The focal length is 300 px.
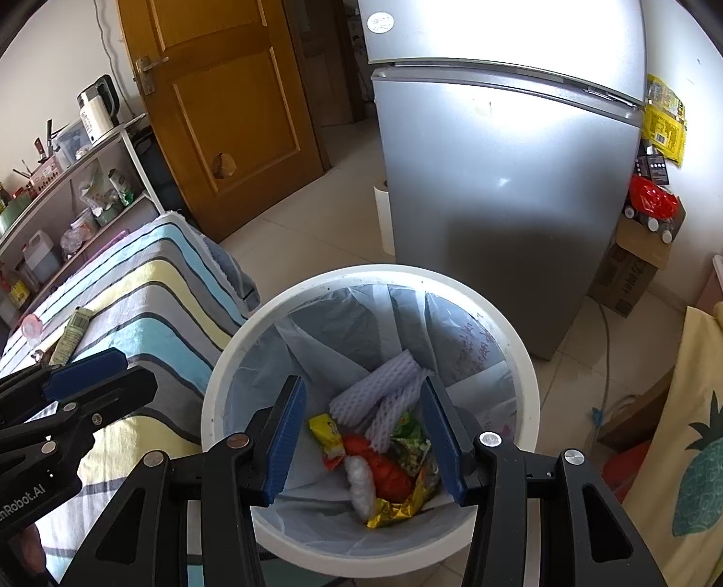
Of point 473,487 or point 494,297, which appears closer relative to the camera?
point 473,487

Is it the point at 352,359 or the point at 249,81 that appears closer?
the point at 352,359

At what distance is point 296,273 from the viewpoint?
103.2cm

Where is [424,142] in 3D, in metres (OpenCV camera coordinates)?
(0.114, -0.280, 0.485)

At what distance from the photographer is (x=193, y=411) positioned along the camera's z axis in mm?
207

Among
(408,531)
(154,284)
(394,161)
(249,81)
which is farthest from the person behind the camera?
(249,81)

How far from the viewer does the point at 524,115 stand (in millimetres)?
326

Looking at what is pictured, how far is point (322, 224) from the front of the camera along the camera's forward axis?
123.2 centimetres

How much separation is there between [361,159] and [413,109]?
1380 millimetres

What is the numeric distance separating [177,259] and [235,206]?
1.089 m

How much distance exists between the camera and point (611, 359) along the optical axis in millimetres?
584

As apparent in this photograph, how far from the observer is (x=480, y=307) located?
21.6cm

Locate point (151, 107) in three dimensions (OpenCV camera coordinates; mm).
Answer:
(-818, -750, 763)

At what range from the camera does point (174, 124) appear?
2.888 feet

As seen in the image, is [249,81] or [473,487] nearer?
[473,487]

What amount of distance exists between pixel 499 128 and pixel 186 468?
506 mm

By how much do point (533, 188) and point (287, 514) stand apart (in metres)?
0.522

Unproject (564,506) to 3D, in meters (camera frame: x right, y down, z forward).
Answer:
(0.051, 0.052, 0.046)

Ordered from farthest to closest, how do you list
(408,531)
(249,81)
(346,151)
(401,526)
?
1. (346,151)
2. (249,81)
3. (401,526)
4. (408,531)

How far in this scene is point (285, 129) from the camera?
1298 mm

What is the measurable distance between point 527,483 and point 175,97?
54.88 inches

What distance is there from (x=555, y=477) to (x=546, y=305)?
0.569 metres

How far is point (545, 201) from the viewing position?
39.3cm
